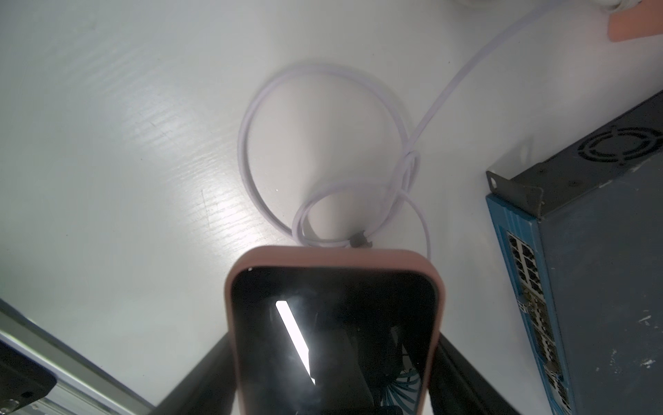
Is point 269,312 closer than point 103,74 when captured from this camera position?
Yes

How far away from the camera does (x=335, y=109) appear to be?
0.485ft

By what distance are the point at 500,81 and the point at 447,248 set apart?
124 mm

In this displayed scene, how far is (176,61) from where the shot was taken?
12.9 cm

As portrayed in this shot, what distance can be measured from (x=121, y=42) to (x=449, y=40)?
0.184 meters

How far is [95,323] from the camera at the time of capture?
19.5 cm

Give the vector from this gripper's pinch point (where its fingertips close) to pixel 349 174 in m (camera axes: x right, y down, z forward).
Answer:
(0.013, -0.072, 0.070)

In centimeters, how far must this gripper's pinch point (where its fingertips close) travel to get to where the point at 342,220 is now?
9.4

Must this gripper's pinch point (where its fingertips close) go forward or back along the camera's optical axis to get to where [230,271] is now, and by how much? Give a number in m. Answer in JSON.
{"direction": "back", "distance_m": 0.019}

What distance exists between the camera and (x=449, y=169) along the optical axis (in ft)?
0.570

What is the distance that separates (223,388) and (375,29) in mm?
174

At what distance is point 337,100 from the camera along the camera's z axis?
0.146m

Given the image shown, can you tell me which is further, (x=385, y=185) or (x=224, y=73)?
(x=385, y=185)

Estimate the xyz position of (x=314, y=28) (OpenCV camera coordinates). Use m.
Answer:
(-0.009, -0.093, 0.130)

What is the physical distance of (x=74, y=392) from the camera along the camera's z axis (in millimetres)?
225

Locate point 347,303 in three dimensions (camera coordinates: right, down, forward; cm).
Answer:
(0.6, 3.1, 7.8)

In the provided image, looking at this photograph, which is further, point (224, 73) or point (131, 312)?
point (131, 312)

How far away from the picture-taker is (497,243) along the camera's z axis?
0.209 m

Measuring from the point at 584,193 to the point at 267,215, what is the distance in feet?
0.678

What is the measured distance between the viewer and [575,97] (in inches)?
6.41

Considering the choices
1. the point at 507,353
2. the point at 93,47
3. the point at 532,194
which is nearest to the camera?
the point at 93,47

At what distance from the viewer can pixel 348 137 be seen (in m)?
0.156

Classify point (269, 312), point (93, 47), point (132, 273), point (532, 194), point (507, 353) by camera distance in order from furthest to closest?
point (507, 353) > point (132, 273) > point (532, 194) > point (93, 47) > point (269, 312)

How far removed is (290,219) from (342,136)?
68 millimetres

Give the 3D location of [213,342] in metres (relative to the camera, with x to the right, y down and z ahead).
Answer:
(-0.110, 0.120, 0.219)

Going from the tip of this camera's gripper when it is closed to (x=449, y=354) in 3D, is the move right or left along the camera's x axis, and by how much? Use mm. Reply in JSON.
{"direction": "right", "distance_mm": 39}

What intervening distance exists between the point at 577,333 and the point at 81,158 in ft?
1.312
